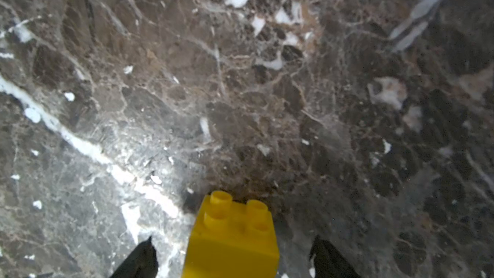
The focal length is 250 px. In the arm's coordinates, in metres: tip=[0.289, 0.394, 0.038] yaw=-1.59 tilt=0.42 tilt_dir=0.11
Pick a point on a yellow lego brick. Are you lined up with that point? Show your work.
Yellow lego brick: at (231, 264)
Going straight down, the gripper lands at: (233, 250)
Offset right in the image ~ 0.000 m
Offset up in the image ~ 0.001 m
Image right, in the arm's axes = (cos(yaw), sin(yaw)) = (cos(-1.59), sin(-1.59)) = (-0.019, -1.000)
Image up, in the arm's axes = (-sin(yaw), cos(yaw)) = (1.000, -0.019)
Move = offset right * image right + offset up * image up = 0.000 * (-0.019, -1.000) + 0.001 * (1.000, -0.019) = (0.001, 0.000) m
Goal = tip + move = (0.289, 0.394) + (0.001, 0.000) = (0.290, 0.394) m
Distance to move = sqrt(0.001**2 + 0.000**2) = 0.001 m
Lined up (within 0.02 m)? 0.001 < 0.02, so yes
